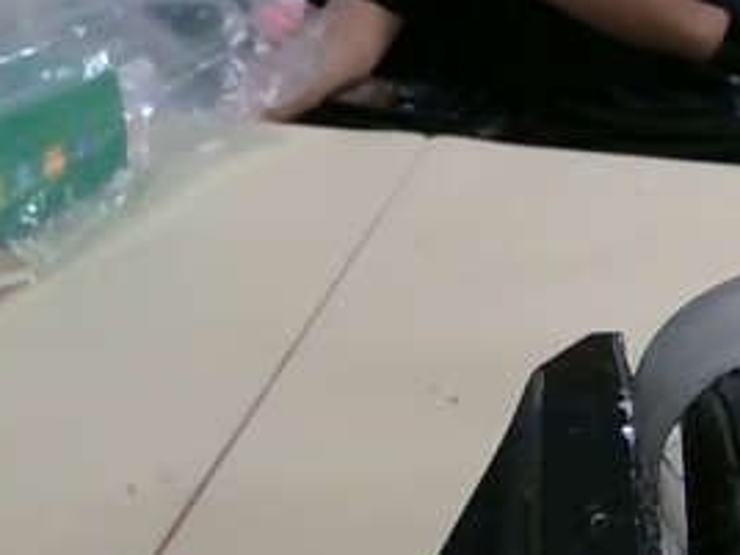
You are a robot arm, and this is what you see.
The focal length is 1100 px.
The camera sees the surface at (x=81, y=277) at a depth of 58.8 cm.
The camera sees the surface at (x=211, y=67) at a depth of 69.6 cm.
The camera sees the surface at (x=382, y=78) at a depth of 117.4 cm.
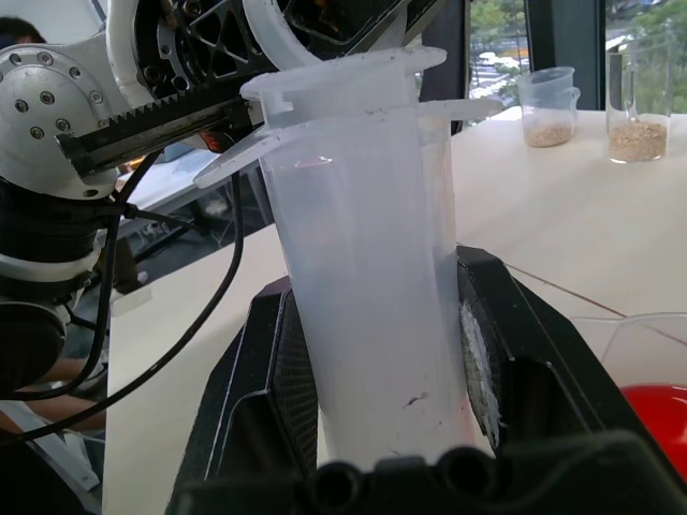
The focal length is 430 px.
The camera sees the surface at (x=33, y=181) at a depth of 18.7 cm.
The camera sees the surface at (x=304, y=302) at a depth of 7.8 cm.
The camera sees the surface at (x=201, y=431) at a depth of 5.9 cm.
